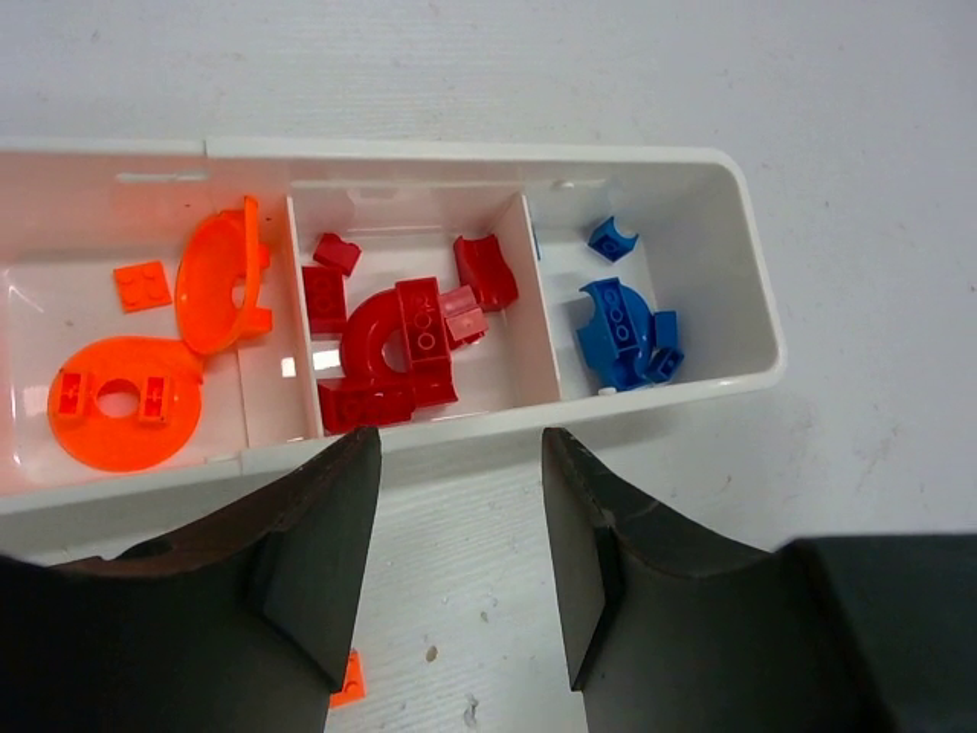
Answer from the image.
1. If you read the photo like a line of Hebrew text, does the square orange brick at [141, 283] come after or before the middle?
After.
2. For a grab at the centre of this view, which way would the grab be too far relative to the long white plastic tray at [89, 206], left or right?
Right.
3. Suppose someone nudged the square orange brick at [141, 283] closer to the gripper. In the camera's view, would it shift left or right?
Right.
